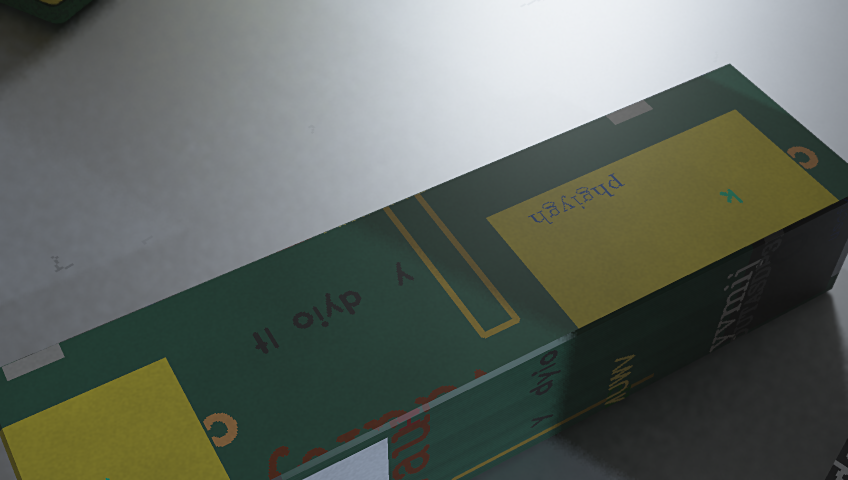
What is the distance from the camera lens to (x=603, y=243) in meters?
0.221

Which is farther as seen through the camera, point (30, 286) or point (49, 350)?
point (30, 286)

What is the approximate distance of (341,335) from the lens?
0.674ft

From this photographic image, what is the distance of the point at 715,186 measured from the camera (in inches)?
9.11

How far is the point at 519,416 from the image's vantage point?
8.54 inches

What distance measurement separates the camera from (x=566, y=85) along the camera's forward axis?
30.5 cm

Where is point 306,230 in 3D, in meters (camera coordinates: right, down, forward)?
(-0.028, -0.002, 0.270)

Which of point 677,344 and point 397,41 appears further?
point 397,41

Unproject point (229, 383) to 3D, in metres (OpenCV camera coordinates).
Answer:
(-0.034, 0.025, 0.198)

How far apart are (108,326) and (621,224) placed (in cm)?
10.1

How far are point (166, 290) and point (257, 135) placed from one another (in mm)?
54

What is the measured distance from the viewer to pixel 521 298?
0.212 metres

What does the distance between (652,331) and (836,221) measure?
47mm

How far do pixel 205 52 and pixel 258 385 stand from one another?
5.63 inches

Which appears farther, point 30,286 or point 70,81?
point 70,81

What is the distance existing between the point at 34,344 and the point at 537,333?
0.374 ft

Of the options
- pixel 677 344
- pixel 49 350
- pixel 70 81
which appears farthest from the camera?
pixel 70 81

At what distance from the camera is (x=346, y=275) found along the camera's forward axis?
215 mm

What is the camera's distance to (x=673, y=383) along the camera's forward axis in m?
0.241

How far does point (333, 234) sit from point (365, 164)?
6.5 centimetres

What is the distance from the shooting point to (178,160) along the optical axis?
285mm

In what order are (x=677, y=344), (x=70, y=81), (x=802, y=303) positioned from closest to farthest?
(x=677, y=344) < (x=802, y=303) < (x=70, y=81)

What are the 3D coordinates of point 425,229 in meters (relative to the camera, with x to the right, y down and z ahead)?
(0.000, -0.002, 0.223)
